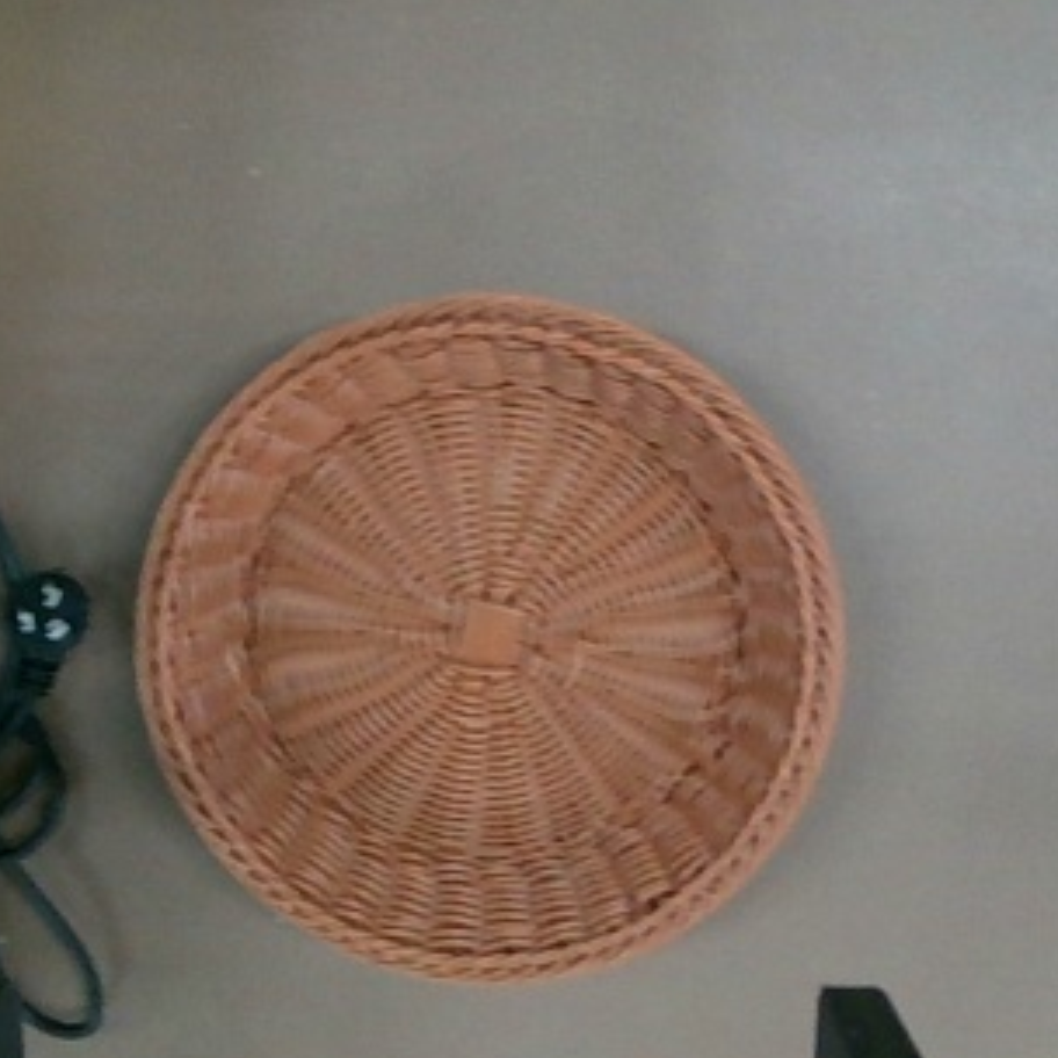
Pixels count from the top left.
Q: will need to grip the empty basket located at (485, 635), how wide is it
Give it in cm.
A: 29.1 centimeters.
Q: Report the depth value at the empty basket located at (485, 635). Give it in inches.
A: 23.5 inches.
